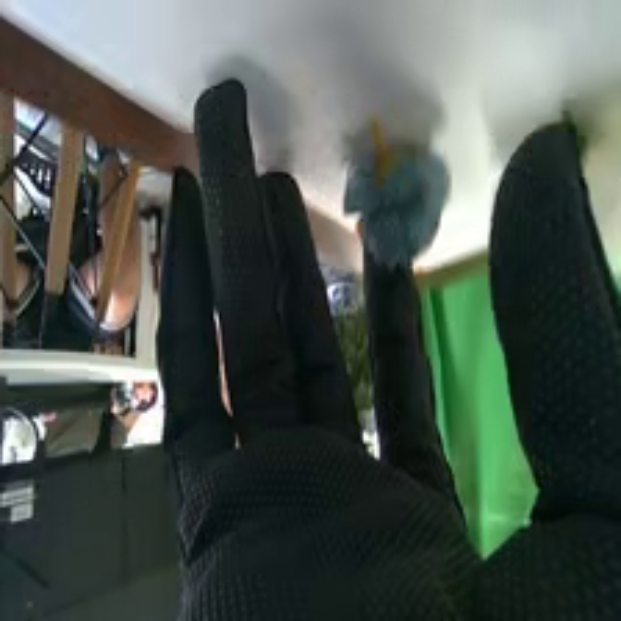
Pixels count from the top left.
[request] What depth would a depth sensor at the camera report for point (23, 492)?
[reply] About 0.541 meters.
[request] Which object has the greater depth, point (486, 372) or point (162, 519)?
[reply] Point (486, 372).
[request] How far off is point (503, 503) from point (162, 519)?
[reply] About 1.048 meters.
[request] Need to know if point (142, 544) is further from the camera than point (478, 328). Answer yes or no.
[reply] No.
[request] Report the depth value at point (115, 575).
[reply] About 0.602 meters.
[request] Are the camera and point (503, 503) separated by more than 0.6 meters? Answer yes or no.
[reply] Yes.
